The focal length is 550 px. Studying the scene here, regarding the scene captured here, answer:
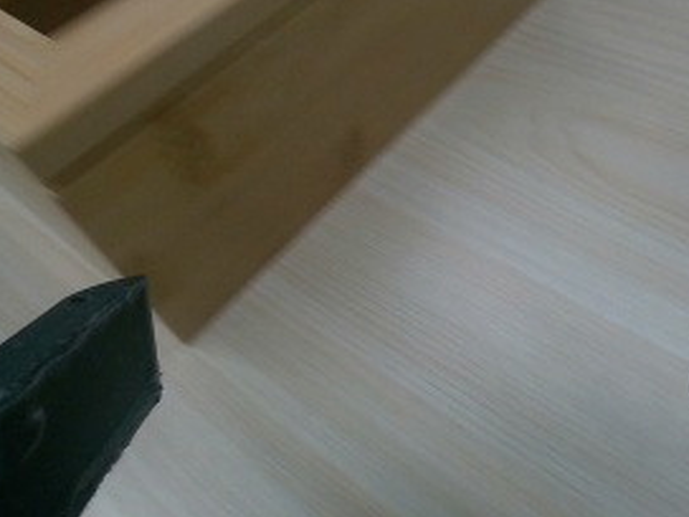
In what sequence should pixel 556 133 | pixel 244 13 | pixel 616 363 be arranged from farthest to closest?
pixel 556 133 > pixel 616 363 > pixel 244 13

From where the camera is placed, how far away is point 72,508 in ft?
0.216

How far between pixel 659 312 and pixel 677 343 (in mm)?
10

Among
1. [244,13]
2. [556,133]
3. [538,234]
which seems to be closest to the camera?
[244,13]

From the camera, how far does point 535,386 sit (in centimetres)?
15.3

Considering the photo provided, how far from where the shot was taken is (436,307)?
0.171m

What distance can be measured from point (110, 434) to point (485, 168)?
16.0 cm

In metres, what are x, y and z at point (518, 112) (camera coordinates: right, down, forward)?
(0.068, -0.057, 0.212)

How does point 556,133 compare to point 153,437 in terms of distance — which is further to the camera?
point 556,133

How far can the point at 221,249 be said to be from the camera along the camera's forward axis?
6.53 inches

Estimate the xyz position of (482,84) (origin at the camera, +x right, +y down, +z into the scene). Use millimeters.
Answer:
(57, -72, 224)

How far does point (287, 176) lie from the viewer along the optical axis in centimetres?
17.3

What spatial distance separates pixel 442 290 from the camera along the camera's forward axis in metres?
0.174

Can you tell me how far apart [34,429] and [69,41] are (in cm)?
9.3

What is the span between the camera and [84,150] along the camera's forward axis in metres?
0.115

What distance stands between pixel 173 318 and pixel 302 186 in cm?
5.7

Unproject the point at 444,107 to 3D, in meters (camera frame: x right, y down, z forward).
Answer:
(0.041, -0.061, 0.219)

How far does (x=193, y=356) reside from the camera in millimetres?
174

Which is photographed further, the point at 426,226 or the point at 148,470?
the point at 426,226

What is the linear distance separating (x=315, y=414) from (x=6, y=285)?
0.124 m

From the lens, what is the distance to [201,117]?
135mm

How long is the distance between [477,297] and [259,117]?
0.084 meters

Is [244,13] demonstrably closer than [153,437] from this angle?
Yes
